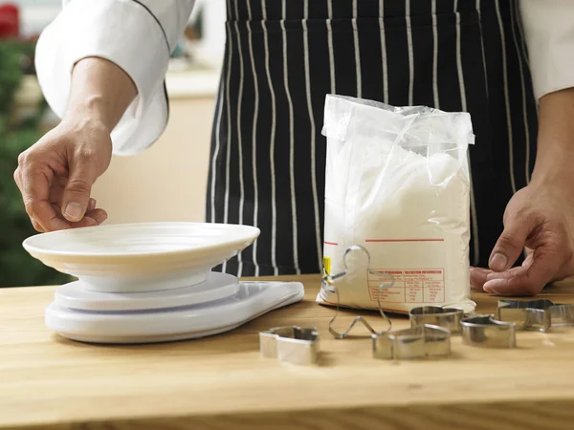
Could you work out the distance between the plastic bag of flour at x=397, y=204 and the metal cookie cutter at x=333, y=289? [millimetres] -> I get 91mm.
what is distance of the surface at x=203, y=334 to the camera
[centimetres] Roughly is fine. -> Looks like 91cm.
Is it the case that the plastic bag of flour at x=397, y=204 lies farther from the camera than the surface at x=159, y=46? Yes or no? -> No
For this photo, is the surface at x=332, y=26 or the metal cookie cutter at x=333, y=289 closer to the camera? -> The metal cookie cutter at x=333, y=289, by the look of it.
